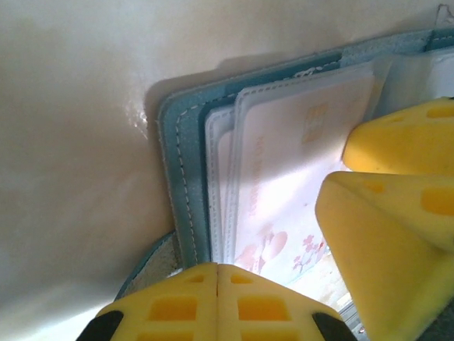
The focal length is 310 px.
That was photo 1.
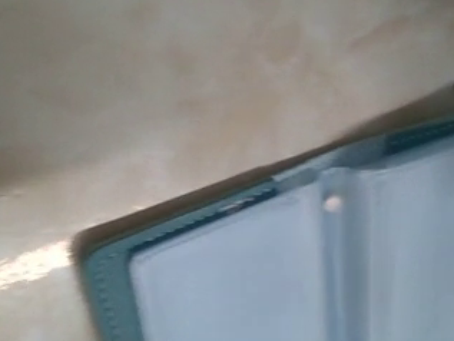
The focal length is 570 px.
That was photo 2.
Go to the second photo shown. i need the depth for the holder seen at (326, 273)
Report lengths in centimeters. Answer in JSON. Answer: {"estimate_cm": 17.4}
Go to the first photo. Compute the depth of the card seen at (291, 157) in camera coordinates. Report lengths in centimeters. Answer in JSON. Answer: {"estimate_cm": 9.2}
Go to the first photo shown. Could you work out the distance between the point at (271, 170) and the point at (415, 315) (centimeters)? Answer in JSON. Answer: {"estimate_cm": 4.7}
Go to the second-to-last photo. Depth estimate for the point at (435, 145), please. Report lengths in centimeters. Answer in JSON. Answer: {"estimate_cm": 9.2}
